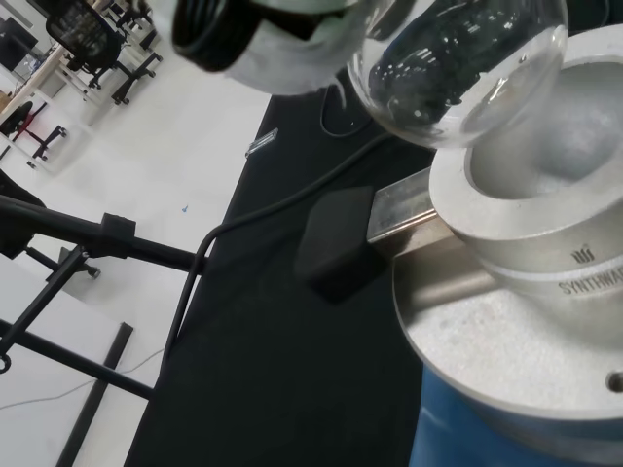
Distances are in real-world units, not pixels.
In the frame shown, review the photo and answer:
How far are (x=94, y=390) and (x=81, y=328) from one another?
0.230 metres

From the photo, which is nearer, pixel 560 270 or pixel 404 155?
pixel 560 270

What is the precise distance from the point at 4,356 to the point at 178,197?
231.8cm

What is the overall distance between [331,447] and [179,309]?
23.3cm

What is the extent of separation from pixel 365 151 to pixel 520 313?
1.030ft

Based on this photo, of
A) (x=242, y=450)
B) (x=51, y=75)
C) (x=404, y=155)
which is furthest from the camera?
(x=51, y=75)

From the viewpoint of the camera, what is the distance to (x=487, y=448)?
0.184 m

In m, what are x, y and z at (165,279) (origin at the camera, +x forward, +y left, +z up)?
(2.396, 0.596, -0.182)

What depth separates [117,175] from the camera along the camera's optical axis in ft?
12.714

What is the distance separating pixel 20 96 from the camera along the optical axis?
17.625 feet

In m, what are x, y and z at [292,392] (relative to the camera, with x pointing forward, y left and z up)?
(0.358, 0.013, -0.095)

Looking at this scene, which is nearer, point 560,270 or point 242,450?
point 560,270

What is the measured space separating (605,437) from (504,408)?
24mm

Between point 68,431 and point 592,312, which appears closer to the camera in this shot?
point 592,312

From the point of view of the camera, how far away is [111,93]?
555.3 cm

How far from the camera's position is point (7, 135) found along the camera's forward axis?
558.2 centimetres

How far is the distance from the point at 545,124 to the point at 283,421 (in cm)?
23.9

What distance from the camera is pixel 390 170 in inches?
17.06

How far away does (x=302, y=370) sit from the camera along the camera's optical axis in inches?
14.37

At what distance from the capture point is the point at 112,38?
17.543ft

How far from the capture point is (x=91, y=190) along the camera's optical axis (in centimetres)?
405.7

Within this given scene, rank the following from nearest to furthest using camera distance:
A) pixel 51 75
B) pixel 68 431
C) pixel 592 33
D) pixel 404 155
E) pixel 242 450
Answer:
pixel 592 33 → pixel 242 450 → pixel 404 155 → pixel 68 431 → pixel 51 75

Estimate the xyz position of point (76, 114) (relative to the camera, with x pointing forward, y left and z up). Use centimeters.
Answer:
(582.5, 230.9, 117.1)
